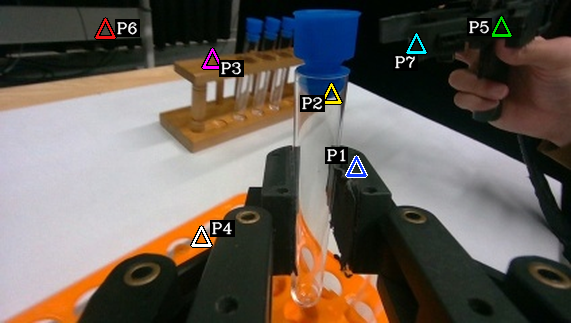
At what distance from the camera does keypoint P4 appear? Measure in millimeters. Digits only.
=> 172
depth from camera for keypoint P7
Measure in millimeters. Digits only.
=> 219
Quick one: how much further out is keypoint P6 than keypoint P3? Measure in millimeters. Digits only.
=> 1231
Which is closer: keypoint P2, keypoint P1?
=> keypoint P2
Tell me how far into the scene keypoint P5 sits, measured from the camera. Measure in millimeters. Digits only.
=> 213
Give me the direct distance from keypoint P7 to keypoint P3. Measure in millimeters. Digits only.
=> 193
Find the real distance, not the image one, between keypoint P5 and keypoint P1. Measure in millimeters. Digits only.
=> 212
